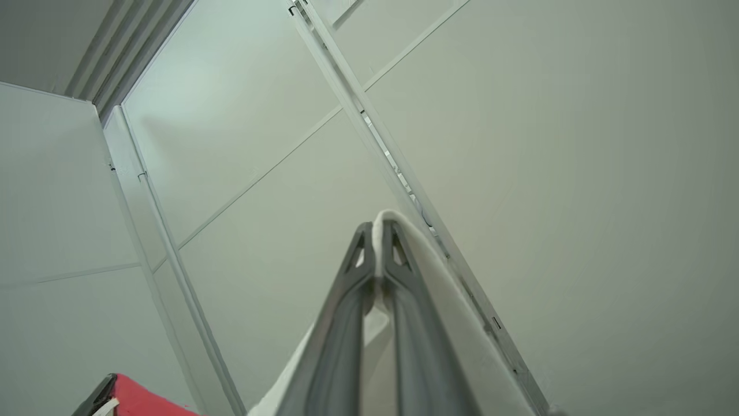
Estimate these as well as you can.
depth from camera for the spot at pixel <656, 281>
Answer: 50.7 centimeters
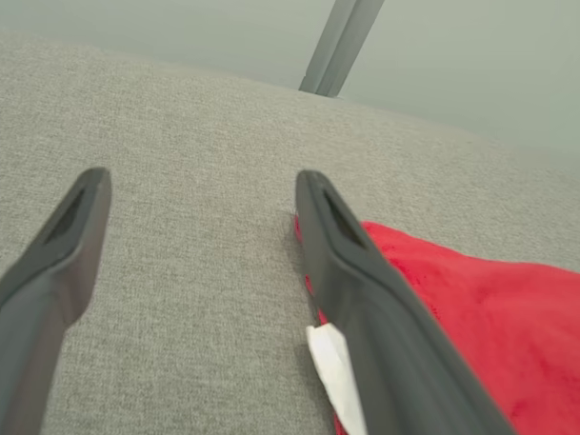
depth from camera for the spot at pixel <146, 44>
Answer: 66.7 centimeters
